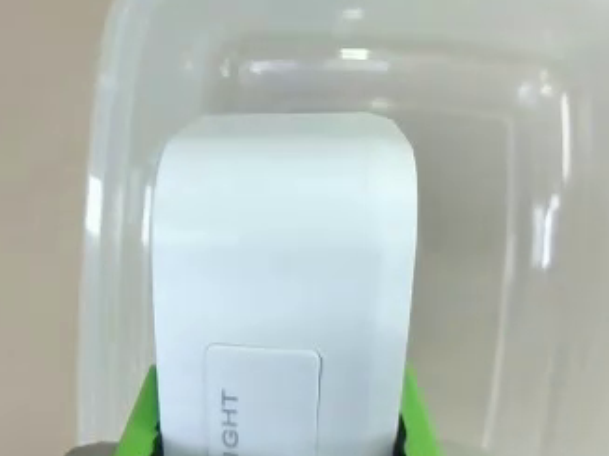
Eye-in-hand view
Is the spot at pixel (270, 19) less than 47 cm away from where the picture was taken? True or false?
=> True.
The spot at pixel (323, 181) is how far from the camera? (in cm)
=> 10.8 cm.
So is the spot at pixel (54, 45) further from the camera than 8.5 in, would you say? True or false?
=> True.
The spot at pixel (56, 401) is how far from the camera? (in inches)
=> 12.5 in.
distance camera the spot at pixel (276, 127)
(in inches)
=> 4.7 in.
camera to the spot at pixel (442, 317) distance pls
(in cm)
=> 31.2 cm.
